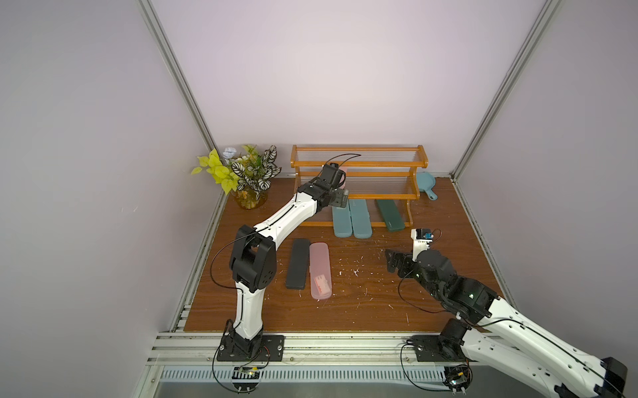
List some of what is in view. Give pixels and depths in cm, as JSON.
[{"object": "potted plant in vase", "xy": [245, 174], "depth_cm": 87.9}]
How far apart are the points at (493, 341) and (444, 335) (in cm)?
11.5
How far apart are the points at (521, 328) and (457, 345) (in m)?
0.215
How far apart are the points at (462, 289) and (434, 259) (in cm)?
8.5
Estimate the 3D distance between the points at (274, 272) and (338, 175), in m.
0.335
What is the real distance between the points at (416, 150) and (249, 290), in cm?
75.4
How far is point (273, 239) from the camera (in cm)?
52.2
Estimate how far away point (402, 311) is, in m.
0.822
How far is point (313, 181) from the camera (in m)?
0.728
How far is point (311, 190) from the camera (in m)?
0.665
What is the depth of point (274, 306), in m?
0.838
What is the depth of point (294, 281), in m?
0.874
